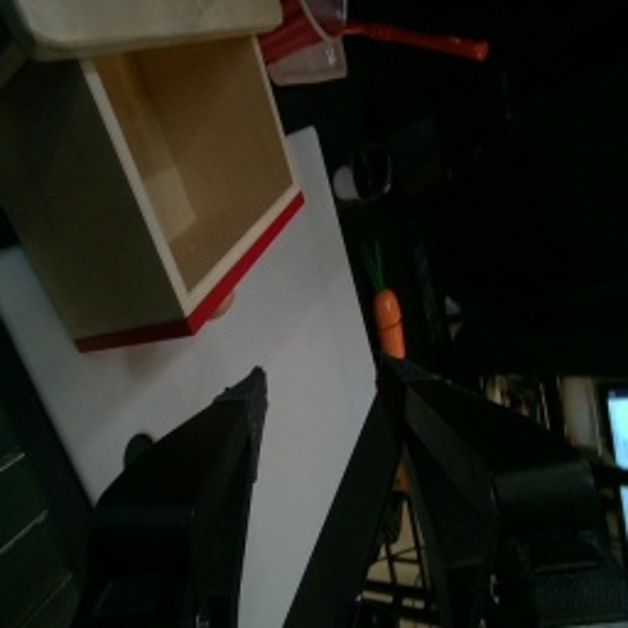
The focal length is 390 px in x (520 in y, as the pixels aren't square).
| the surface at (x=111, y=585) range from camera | 0.069 metres |
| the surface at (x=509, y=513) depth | 0.071 metres |
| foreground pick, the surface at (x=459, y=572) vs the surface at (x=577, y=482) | the surface at (x=577, y=482) |
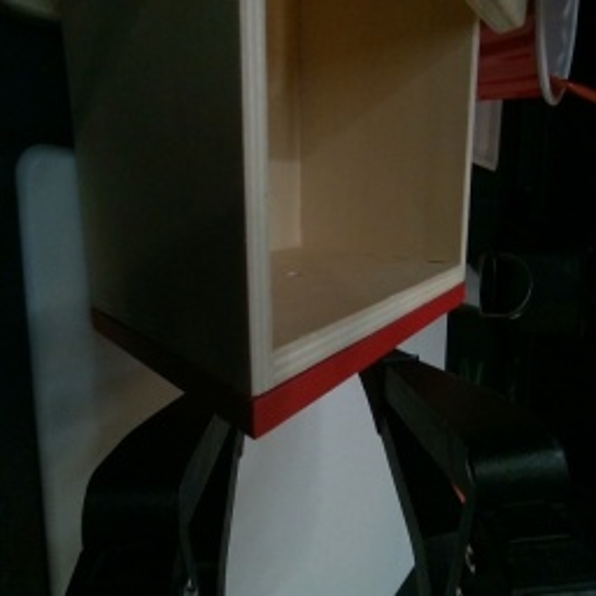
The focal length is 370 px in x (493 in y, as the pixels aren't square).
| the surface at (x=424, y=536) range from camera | 0.100 metres |
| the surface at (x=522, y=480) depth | 0.071 metres |
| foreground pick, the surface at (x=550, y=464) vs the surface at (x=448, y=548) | the surface at (x=550, y=464) |
